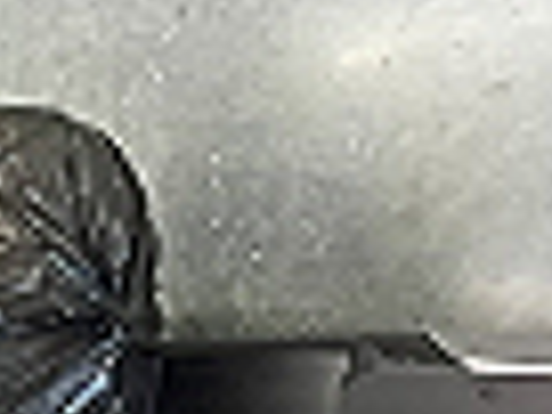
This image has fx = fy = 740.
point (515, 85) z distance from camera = 0.681 m
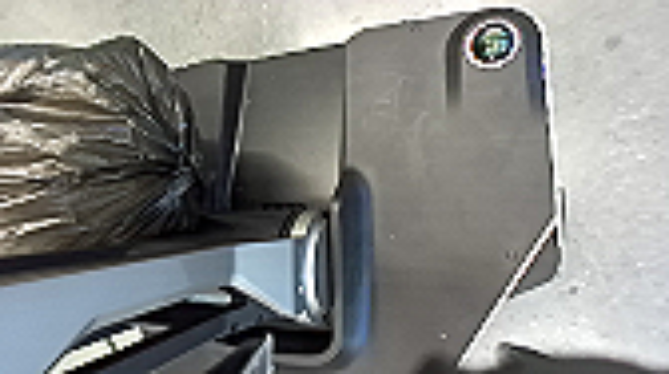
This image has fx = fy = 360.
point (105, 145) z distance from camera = 0.299 m
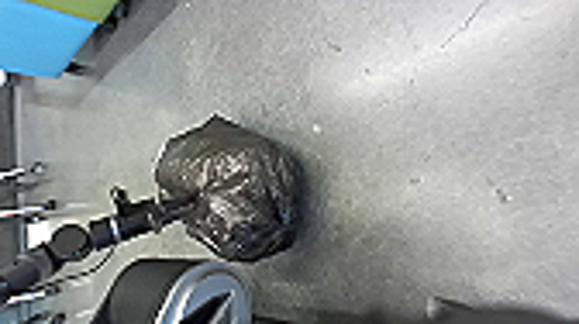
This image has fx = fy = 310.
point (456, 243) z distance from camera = 0.505 m
